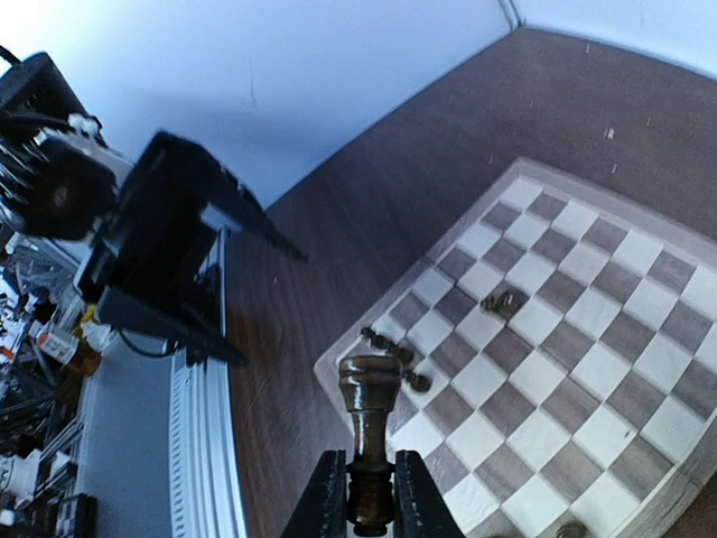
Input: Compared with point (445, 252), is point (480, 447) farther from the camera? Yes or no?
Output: No.
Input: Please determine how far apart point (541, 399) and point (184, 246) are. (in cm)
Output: 23.8
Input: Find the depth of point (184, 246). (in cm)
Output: 20.3
